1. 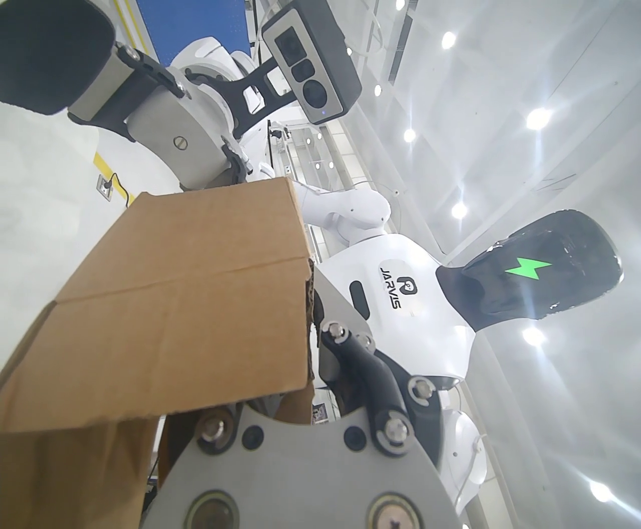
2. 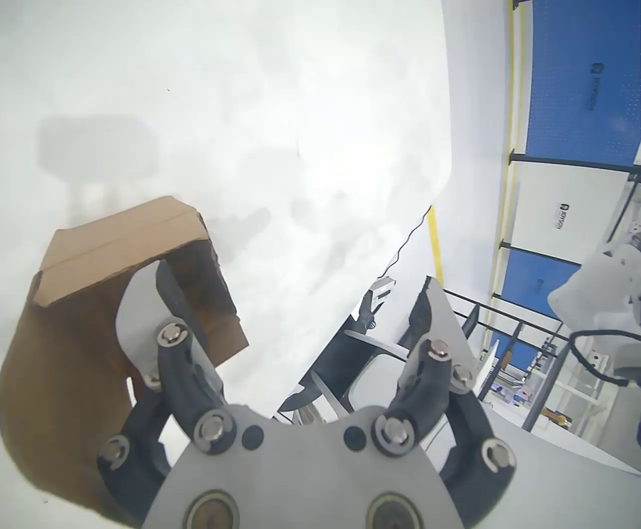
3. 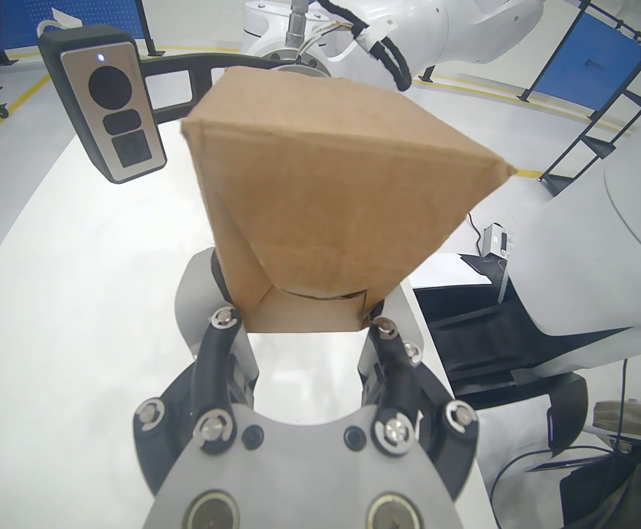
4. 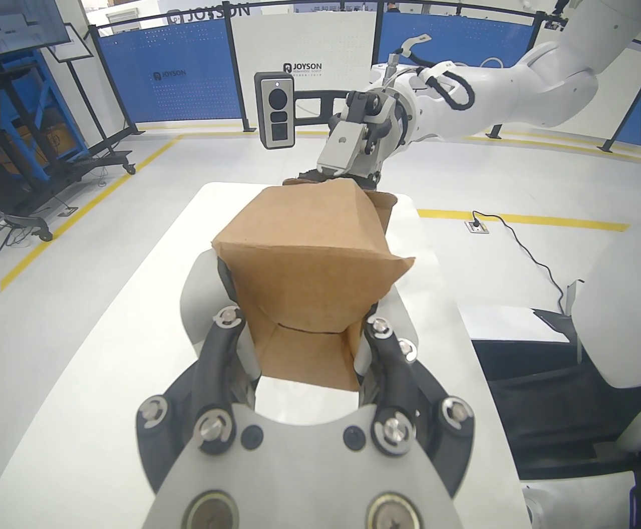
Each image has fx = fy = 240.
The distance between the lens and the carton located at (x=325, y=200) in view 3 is 0.06 meters.
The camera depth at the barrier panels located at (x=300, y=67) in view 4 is 2.40 meters.
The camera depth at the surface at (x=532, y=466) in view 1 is 3.27 meters.
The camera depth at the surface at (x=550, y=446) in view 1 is 3.10 meters.
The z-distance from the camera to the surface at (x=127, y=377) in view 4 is 0.32 meters.
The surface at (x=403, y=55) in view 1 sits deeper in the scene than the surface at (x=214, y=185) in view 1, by 4.18 meters.
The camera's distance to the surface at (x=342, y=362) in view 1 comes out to 0.08 meters.
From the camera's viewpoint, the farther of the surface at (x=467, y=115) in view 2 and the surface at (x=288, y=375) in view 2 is the surface at (x=467, y=115) in view 2.
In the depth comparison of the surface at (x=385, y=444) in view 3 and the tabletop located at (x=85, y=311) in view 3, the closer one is the surface at (x=385, y=444) in view 3.
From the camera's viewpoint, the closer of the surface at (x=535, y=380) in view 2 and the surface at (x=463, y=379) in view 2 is the surface at (x=463, y=379) in view 2.
